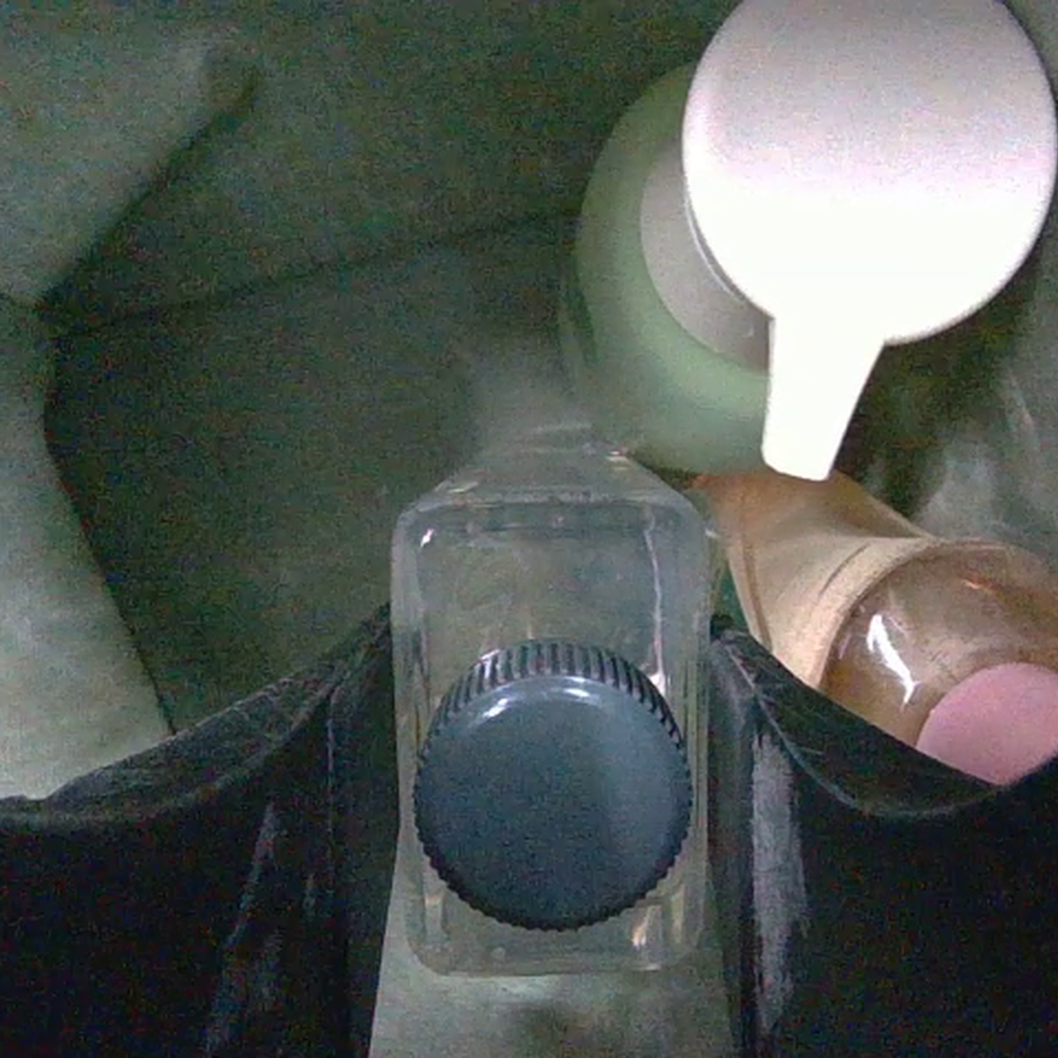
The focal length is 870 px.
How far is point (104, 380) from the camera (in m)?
0.263
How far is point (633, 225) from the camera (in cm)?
16.2
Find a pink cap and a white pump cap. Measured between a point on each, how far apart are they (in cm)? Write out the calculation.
Pink cap: at (1010, 717), depth ≈ 10.7 cm
White pump cap: at (869, 144), depth ≈ 10.7 cm
Difference across the image ≈ 7.3 cm
Depth difference = 10.7 - 10.7 = 0.0 cm
Distance = √(difference across the image² + depth difference²) = √(7.3² + 0.0²) = 7.3 cm
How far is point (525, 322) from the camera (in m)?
0.279
